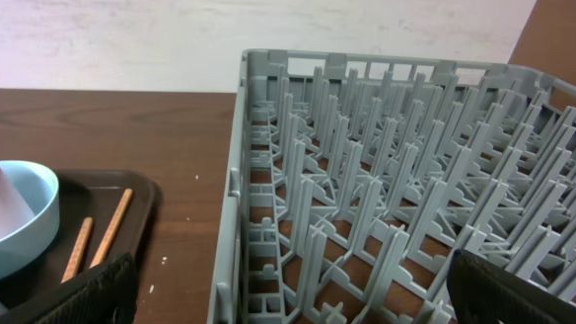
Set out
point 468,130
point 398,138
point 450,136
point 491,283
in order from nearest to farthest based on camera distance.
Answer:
point 491,283 → point 450,136 → point 398,138 → point 468,130

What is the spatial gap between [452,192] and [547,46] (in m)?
0.43

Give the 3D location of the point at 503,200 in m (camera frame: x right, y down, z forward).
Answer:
(0.249, 0.044, 0.370)

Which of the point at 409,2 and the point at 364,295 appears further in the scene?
the point at 409,2

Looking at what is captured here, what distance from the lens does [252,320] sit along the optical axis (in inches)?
8.83

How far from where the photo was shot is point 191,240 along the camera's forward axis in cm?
30.1

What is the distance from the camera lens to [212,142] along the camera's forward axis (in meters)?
0.45

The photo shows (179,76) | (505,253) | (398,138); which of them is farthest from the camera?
(179,76)

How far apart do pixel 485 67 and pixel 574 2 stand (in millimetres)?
174

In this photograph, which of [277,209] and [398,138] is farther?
[398,138]

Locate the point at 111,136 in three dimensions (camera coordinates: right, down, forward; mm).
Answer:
(-243, -35, 438)

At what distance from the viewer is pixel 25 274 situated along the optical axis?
0.25 m

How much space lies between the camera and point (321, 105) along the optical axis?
44.6 cm

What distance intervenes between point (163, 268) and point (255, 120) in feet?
0.88

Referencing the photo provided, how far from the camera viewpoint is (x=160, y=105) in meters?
0.53

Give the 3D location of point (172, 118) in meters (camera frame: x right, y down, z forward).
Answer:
(-0.181, -0.068, 0.496)

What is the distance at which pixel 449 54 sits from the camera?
0.60 meters

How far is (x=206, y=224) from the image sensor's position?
0.32m

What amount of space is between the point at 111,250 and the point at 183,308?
9.0 centimetres

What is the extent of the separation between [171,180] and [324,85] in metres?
0.24

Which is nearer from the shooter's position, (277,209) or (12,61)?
(277,209)

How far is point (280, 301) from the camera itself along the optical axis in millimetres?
236

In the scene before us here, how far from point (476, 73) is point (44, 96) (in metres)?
0.72
